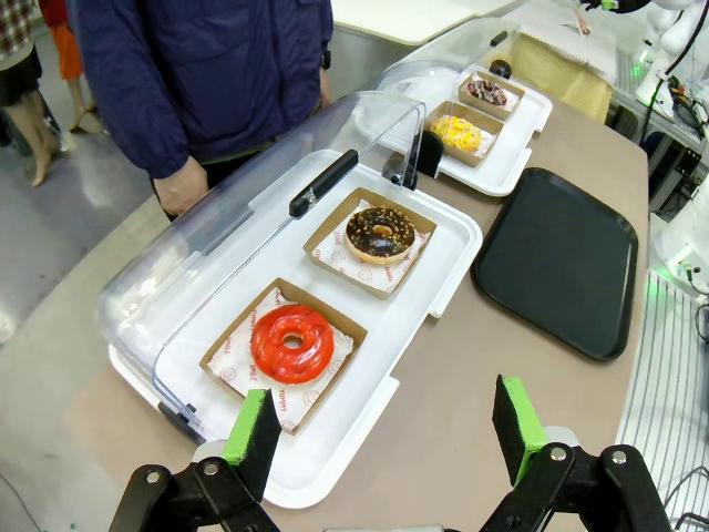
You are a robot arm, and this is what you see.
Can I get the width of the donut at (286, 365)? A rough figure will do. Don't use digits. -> Eighty-nine millimetres
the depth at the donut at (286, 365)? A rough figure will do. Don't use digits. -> Four hundred five millimetres
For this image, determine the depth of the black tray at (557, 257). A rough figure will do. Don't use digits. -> Five hundred eighty-five millimetres
